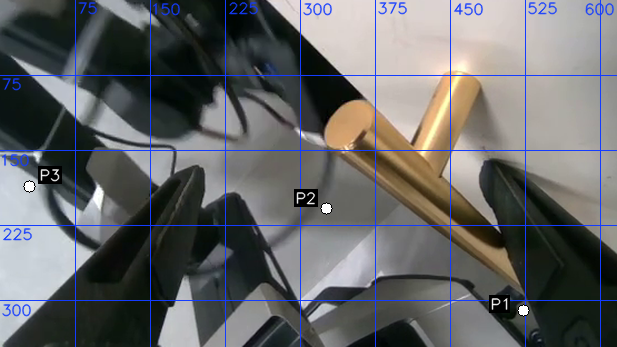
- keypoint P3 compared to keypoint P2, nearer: keypoint P3
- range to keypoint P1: 26 inches
